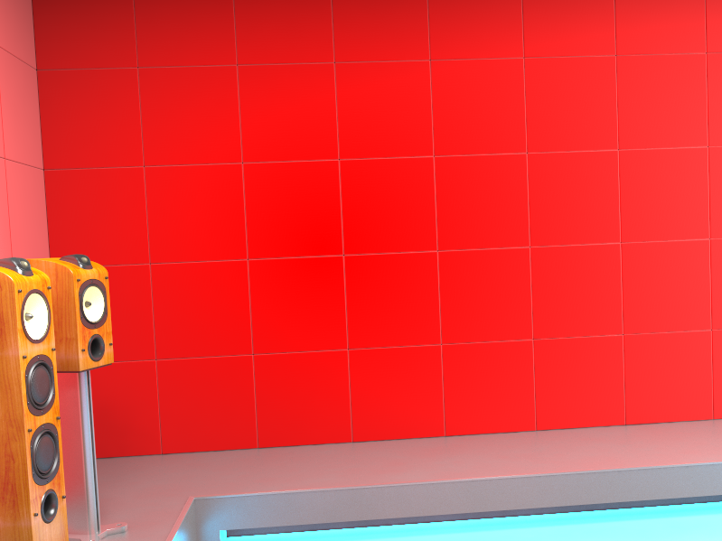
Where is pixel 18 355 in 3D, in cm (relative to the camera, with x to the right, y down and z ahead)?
(-98, 24, 232)

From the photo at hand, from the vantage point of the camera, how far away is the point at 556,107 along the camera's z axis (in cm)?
426

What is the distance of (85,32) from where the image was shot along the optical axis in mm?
4135

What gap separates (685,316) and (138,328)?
2929 millimetres

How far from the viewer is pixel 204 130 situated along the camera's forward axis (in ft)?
13.7

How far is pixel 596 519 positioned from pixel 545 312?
115 cm

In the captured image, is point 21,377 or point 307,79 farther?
point 307,79

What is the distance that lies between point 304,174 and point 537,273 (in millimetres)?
1342

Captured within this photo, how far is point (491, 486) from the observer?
348 centimetres

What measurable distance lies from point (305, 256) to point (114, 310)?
1022 millimetres

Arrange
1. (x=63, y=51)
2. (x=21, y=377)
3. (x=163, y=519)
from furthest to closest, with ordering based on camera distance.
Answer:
(x=63, y=51) > (x=163, y=519) > (x=21, y=377)

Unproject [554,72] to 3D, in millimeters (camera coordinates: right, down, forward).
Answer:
(1027, -1049, 4254)

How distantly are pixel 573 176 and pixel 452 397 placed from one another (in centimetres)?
135

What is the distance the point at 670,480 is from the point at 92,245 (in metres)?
3.03

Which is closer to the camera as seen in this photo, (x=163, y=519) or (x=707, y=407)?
(x=163, y=519)

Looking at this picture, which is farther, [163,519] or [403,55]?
[403,55]

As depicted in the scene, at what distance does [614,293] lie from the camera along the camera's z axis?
4301mm

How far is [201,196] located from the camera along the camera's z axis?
4.18 meters

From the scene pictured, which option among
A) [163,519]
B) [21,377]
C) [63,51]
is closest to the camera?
[21,377]

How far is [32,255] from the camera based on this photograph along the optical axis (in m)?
3.90

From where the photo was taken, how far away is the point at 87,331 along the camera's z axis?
291 centimetres

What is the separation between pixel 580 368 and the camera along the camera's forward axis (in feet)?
14.1

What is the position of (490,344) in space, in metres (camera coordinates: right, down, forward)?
(0.70, 0.40, 4.28)
